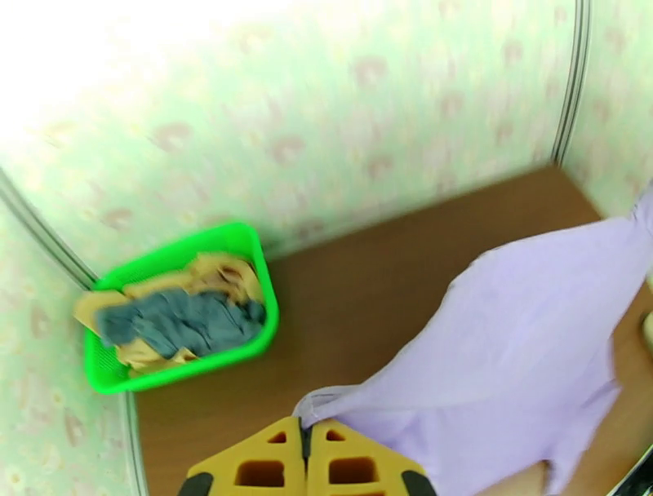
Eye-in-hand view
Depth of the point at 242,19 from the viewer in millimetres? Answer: 366 millimetres
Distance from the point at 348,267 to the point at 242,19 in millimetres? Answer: 454 millimetres
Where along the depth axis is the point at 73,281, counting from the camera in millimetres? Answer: 565 millimetres
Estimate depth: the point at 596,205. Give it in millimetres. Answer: 585 millimetres
